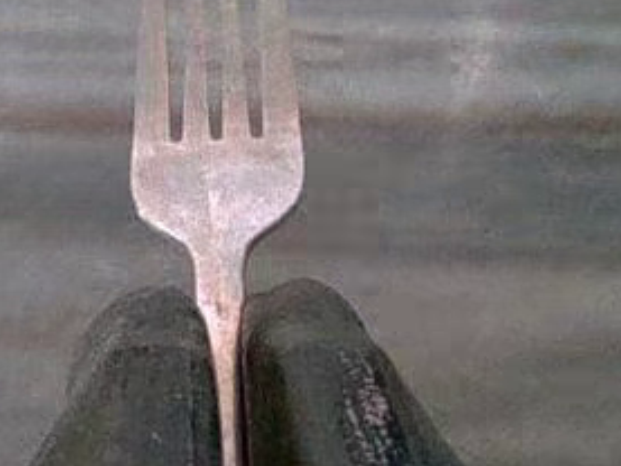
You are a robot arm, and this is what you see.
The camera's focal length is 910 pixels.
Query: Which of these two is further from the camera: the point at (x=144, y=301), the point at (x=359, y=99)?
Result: Of the pair the point at (x=144, y=301) and the point at (x=359, y=99), the one farther out is the point at (x=359, y=99).
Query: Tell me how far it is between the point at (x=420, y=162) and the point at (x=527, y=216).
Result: The straight-line distance between the point at (x=420, y=162) and the point at (x=527, y=216) is 2.0 cm.
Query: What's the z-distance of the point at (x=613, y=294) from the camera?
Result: The estimated depth of the point at (x=613, y=294) from the camera is 13.9 cm.
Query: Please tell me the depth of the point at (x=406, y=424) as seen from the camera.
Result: Measured from the camera, the point at (x=406, y=424) is 7.0 cm away.
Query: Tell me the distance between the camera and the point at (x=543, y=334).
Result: Looking through the camera, the point at (x=543, y=334) is about 13.2 cm away.
